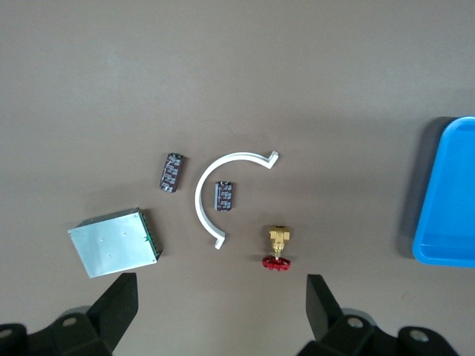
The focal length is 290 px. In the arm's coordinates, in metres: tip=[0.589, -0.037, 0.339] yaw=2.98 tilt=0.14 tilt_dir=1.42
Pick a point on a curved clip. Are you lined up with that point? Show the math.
Curved clip: at (240, 156)
Where the gripper would land: (233, 171)
Offset right in the image ≈ 0.012 m
Offset up in the image ≈ 0.029 m
Image right, in the arm's axes = (cos(yaw), sin(yaw)) = (cos(2.98), sin(2.98)) = (-0.987, 0.161)
Image up, in the arm's axes = (-sin(yaw), cos(yaw)) = (-0.161, -0.987)
Move = offset right × image right + offset up × image up = 0.012 × (-0.987, 0.161) + 0.029 × (-0.161, -0.987) = (-0.017, -0.027) m
Target = tip + move = (0.589, -0.037) + (-0.017, -0.027) = (0.572, -0.064) m
Length of the move = √((-0.017)² + (-0.027)²) = 0.032 m
Lined up (within 0.02 m)? 0.032 ≥ 0.02, so no
